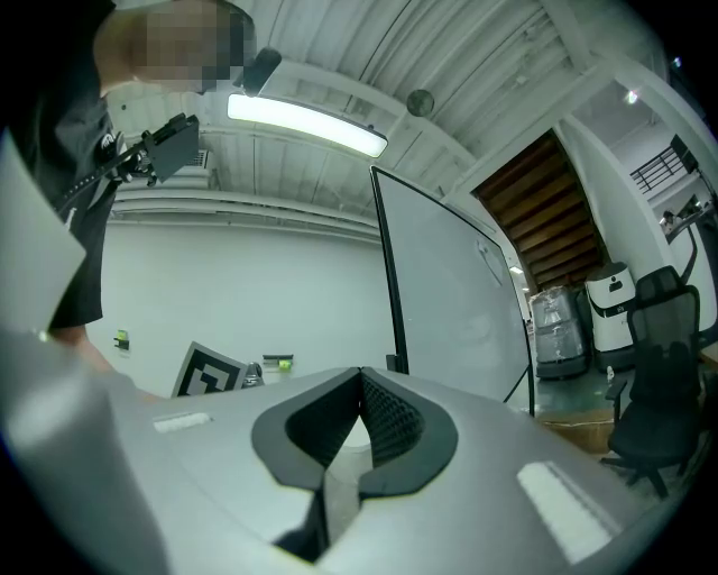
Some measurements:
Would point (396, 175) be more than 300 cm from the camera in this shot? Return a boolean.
false
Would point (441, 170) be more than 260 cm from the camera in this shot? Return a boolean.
false
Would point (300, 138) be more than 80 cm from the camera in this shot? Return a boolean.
true
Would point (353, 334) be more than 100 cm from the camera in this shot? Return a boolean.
true
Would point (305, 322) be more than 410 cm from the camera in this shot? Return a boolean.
false
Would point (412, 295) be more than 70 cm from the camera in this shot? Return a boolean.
false
